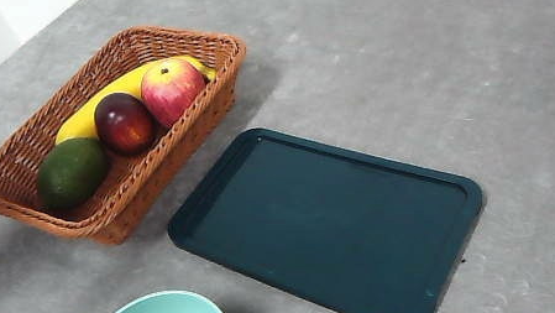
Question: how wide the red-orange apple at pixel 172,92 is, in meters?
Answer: It's about 0.067 m across.

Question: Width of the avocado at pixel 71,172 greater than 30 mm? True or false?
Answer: True.

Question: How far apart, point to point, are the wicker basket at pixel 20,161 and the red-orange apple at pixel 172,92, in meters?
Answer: It's about 0.187 m.

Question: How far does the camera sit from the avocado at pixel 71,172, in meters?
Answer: Looks like 0.550 m.

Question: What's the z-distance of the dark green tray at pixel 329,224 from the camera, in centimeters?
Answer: Looks like 50.8 cm.

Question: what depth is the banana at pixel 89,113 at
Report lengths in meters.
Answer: Around 0.610 m.

